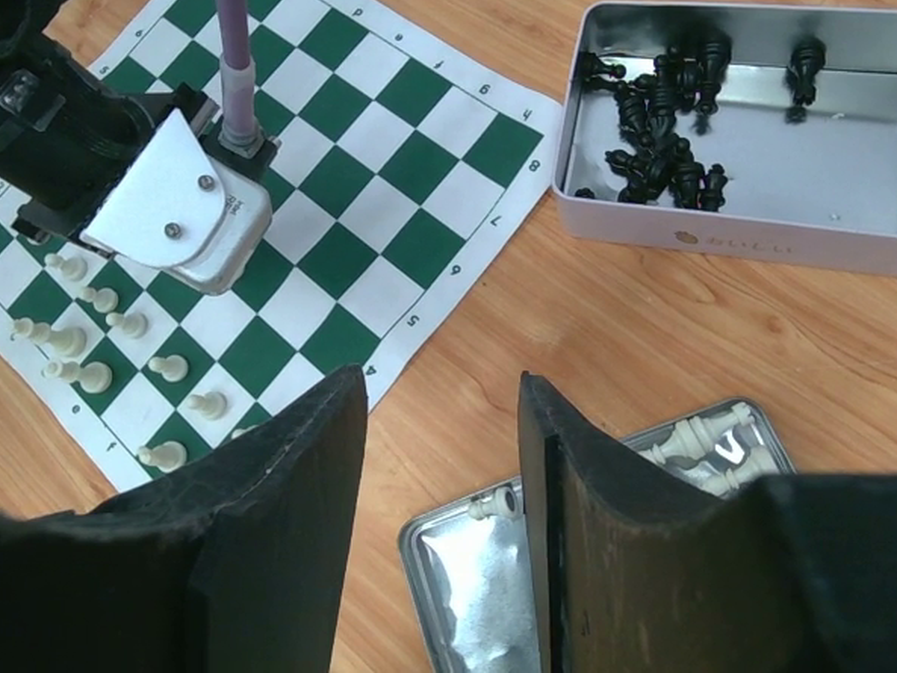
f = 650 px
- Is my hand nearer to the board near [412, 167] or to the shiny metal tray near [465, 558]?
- In the comparison of the board and the shiny metal tray near [465, 558], the gripper's nearest is the shiny metal tray.
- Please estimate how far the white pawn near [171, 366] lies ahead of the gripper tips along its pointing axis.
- The along-axis distance from the fingertips to the white pawn near [171, 366] works out to 14 centimetres.
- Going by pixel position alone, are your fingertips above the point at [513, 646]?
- Yes.
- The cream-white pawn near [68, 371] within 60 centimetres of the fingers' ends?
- Yes.
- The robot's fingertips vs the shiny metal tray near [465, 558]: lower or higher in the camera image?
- In the camera image, the robot's fingertips appear higher than the shiny metal tray near [465, 558].
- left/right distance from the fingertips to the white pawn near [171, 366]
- For the fingers to line up with the white pawn near [171, 366], the hand should shift 17 centimetres to the left.
